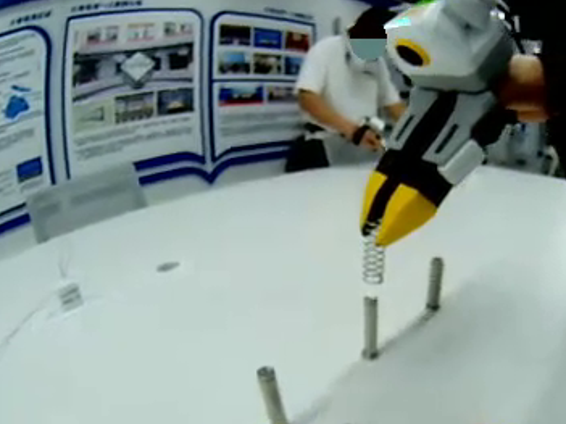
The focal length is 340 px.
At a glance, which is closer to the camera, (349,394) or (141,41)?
(349,394)

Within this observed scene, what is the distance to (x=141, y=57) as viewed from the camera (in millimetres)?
1936

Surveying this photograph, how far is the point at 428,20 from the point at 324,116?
1260 mm

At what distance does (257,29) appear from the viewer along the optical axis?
2.36 metres

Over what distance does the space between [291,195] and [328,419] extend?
0.78 metres

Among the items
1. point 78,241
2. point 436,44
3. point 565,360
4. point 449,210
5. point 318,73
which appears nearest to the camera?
point 436,44

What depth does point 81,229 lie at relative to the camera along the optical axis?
0.92 meters

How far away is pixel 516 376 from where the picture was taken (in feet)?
0.68

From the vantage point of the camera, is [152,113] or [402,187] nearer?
[402,187]

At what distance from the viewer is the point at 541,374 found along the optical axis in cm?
20.1

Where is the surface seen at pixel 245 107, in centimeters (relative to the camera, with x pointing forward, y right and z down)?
(248.0, -30.3, -78.2)

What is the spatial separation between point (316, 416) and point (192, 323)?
193 mm

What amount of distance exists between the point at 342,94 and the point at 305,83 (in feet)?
0.57

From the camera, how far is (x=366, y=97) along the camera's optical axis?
1515 mm

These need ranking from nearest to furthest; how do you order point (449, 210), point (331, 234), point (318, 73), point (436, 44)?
point (436, 44) < point (331, 234) < point (449, 210) < point (318, 73)

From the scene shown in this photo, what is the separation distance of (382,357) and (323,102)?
1300mm

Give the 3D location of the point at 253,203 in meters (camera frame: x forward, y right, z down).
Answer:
(0.902, -0.077, -0.022)

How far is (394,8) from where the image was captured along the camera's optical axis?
97.29 inches

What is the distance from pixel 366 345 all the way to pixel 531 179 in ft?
4.24

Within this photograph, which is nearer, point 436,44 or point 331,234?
point 436,44

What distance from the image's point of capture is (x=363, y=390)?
0.23 metres

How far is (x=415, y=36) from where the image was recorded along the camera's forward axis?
18.7 cm

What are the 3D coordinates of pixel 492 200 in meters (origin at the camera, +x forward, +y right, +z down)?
(0.796, 0.554, -0.048)
